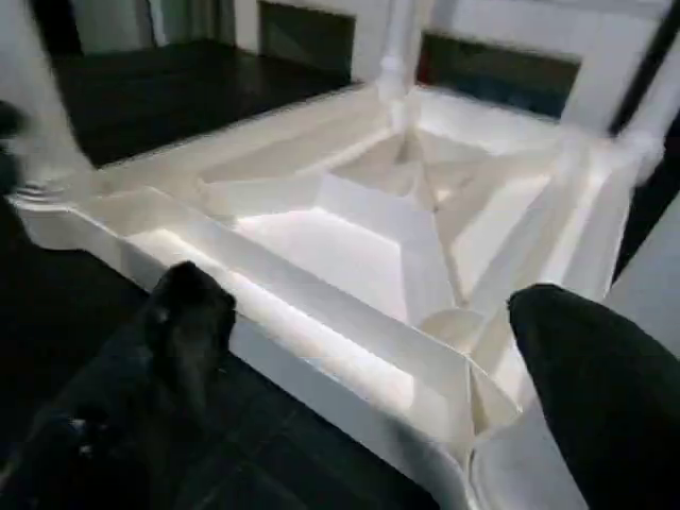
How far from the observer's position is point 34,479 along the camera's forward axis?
52 mm

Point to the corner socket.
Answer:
[498,424]

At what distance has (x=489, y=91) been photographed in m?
0.78

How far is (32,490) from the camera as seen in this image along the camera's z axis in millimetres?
52
